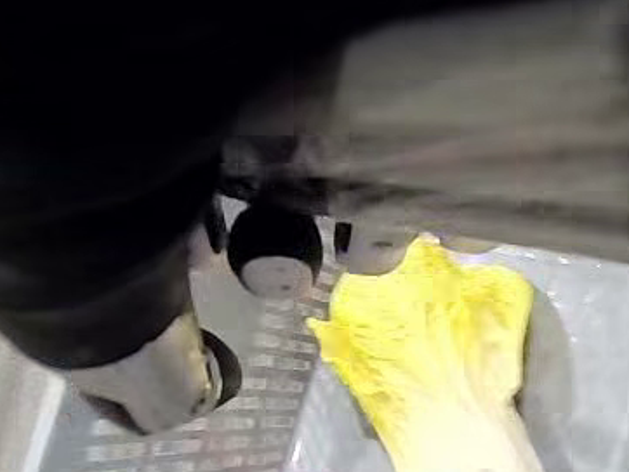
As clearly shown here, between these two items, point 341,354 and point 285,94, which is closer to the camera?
point 285,94

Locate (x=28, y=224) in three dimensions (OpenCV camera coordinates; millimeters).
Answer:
(-32, -1, 58)

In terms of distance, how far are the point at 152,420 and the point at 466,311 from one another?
0.22m

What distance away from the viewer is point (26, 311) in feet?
0.22

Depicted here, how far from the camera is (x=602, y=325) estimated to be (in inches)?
11.77

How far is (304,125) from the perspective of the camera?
0.07 meters

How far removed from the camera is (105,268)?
6.5cm

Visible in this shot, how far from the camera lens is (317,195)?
8.3 cm

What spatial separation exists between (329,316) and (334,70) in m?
0.28

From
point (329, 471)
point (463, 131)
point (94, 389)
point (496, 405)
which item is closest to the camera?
point (463, 131)

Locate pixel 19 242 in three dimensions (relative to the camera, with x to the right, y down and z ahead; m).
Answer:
(-0.034, 0.001, 0.059)

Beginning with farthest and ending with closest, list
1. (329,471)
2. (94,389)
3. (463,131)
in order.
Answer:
(329,471) → (94,389) → (463,131)

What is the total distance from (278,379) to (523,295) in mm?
165

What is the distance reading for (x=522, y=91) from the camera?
58 millimetres

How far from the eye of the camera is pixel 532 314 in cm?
31.8

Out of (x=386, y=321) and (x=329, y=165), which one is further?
(x=386, y=321)

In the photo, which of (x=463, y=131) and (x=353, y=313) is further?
(x=353, y=313)

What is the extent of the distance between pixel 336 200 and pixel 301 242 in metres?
0.02

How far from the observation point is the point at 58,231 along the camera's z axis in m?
0.06

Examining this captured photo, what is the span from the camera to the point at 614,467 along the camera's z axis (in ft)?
0.91

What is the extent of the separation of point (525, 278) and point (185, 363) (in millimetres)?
261

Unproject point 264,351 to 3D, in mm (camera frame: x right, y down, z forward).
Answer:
(-33, 77, 341)
